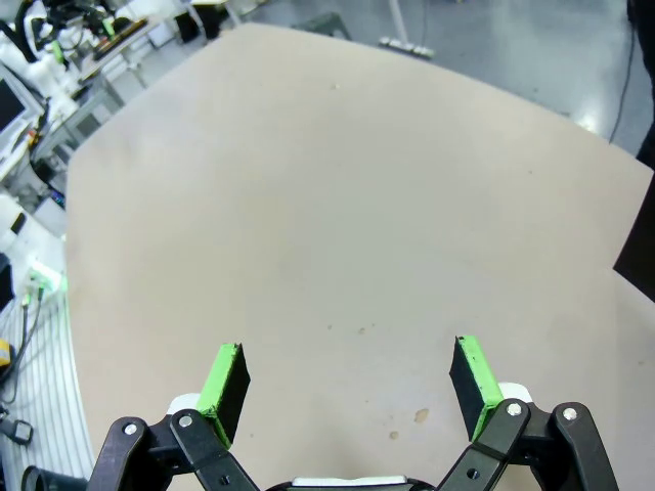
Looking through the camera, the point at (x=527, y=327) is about 9.3 in away.
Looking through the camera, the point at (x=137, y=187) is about 20.9 in away.
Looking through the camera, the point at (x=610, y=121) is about 52.1 in away.
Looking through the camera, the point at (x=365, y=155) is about 15.3 in away.
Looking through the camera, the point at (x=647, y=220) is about 6.8 in away.
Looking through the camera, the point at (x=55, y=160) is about 69.0 in away.
